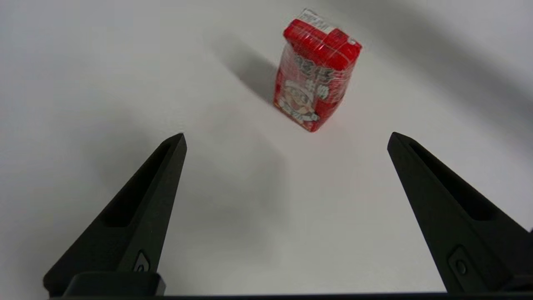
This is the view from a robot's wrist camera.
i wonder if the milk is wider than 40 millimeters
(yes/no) Yes
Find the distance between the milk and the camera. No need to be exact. Around 176 millimeters
